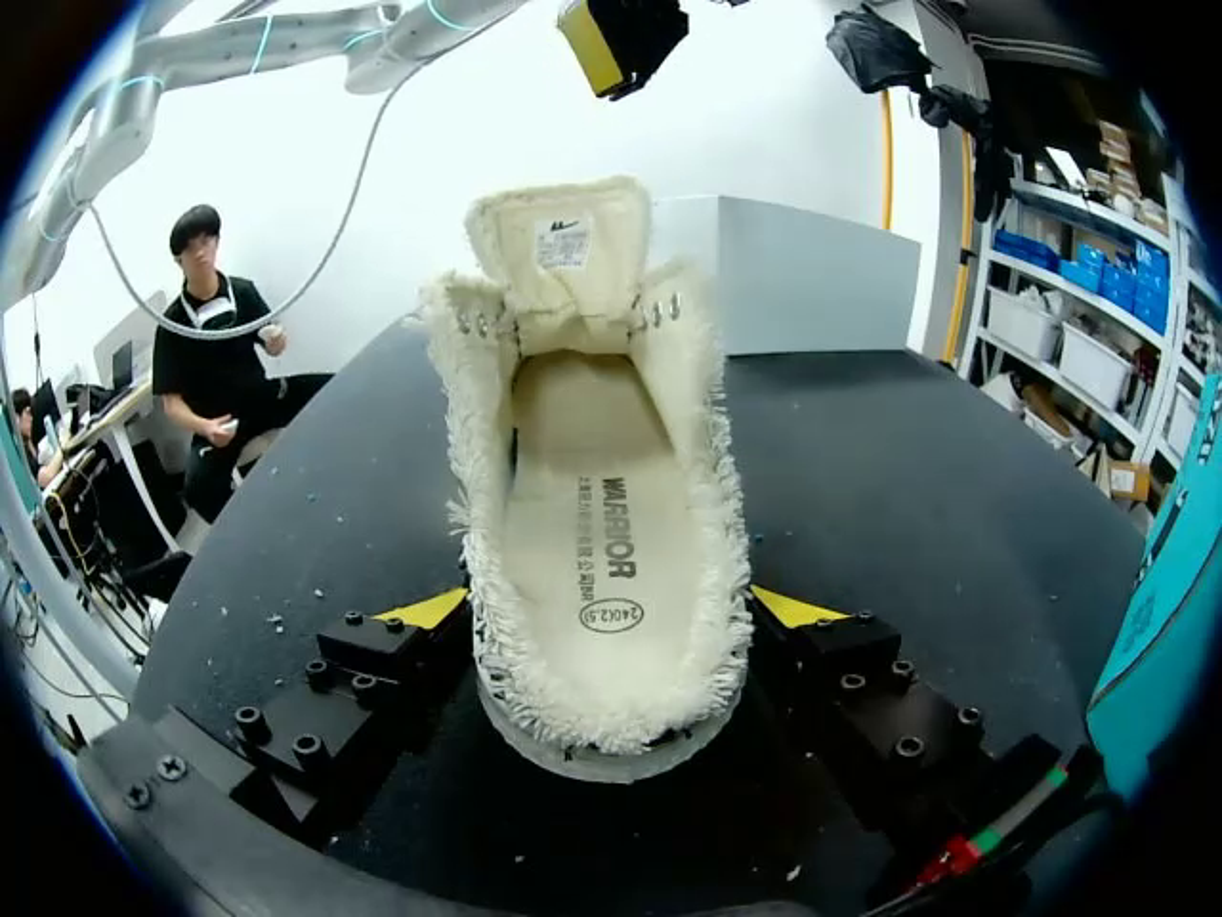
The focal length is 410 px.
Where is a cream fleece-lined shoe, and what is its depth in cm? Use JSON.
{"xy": [579, 362], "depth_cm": 18.9}
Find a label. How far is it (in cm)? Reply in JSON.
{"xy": [562, 239], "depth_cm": 15.4}
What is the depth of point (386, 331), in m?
0.51
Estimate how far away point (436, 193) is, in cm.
116.2
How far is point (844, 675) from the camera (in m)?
0.06
